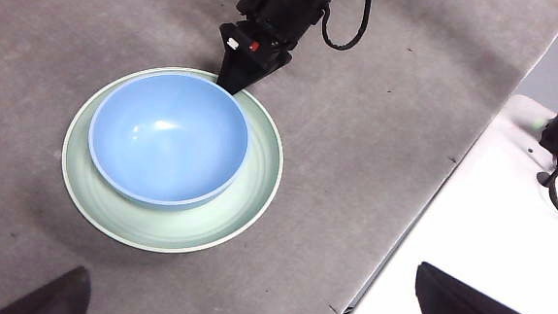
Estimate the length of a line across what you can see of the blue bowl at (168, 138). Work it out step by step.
Physical span ~ 14.3 cm
Edge pixels: (89, 131), (247, 148)
Span in pixels = sqrt((247 - 89)**2 + (148 - 131)**2) = 159 px
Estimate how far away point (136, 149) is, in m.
0.427
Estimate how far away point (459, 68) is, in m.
0.552
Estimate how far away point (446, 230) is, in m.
0.434
